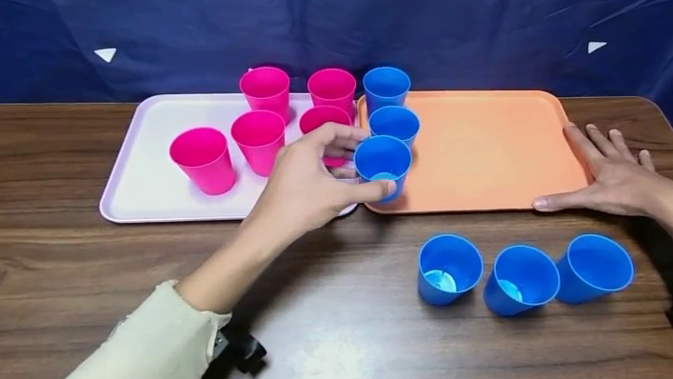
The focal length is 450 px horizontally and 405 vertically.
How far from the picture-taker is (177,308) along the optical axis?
373 mm

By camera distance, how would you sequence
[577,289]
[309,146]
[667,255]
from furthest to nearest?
[667,255] > [577,289] > [309,146]

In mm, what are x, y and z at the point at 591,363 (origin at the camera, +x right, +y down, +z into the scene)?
(261, 195, 464)

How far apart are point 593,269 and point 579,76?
13.41 inches

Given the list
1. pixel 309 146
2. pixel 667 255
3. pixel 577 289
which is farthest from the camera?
pixel 667 255

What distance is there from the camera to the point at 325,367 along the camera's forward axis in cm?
47.4

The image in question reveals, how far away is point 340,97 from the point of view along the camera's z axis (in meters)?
0.560

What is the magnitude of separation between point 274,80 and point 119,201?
24.3 centimetres

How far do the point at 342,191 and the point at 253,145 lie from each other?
6.54 inches

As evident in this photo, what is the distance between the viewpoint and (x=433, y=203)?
0.555m

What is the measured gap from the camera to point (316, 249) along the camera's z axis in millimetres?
535

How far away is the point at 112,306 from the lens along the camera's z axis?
501mm

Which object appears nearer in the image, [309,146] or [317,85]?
[309,146]

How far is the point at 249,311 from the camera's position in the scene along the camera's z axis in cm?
50.1

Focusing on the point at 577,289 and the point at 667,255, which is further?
the point at 667,255

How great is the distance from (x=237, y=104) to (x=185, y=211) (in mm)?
206

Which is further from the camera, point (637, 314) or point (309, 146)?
point (637, 314)

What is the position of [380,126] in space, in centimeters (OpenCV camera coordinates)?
(5.2, -8.4, 52.6)

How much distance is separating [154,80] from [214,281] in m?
0.374

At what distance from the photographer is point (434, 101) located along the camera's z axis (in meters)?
0.658

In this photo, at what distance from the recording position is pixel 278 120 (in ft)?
1.755

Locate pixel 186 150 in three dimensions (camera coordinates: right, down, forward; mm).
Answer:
(-165, -49, 512)

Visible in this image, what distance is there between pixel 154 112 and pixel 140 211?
0.556ft
